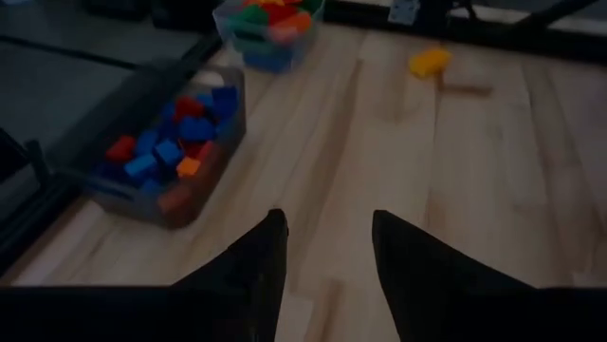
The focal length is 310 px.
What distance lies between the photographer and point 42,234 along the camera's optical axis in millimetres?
322

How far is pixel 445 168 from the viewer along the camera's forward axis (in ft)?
1.25

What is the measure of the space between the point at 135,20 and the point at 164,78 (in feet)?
8.38

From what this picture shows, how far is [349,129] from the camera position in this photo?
0.43 m

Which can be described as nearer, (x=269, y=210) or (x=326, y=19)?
(x=269, y=210)

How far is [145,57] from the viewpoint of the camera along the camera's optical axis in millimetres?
2053

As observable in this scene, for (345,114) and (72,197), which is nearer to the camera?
(72,197)

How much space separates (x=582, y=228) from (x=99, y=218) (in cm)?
52.8

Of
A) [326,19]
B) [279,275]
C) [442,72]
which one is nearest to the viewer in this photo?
[279,275]

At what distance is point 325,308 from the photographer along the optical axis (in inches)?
10.91

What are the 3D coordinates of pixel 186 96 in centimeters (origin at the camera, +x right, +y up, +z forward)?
(-15.9, 10.3, 40.7)

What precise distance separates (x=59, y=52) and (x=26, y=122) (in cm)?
74.6

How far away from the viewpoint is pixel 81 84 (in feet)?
6.10

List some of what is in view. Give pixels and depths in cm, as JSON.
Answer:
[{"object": "yellow-orange block", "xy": [429, 62], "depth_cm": 50.4}]

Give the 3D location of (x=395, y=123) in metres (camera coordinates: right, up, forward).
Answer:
(0.127, 0.072, 0.436)

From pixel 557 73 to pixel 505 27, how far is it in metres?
0.13

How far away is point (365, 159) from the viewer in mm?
392

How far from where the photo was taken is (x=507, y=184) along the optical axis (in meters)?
0.37
